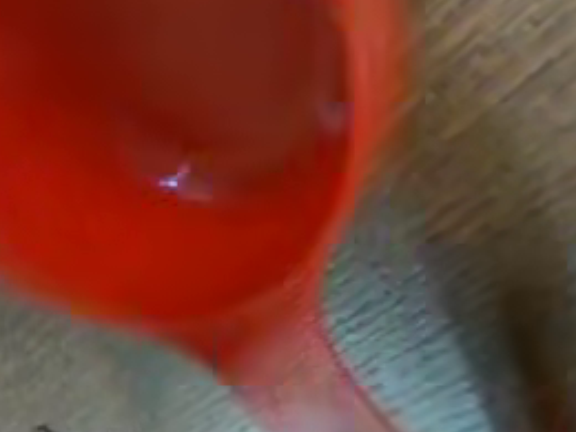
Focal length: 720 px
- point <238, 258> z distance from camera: 0.105 metres
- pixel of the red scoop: <94, 63>
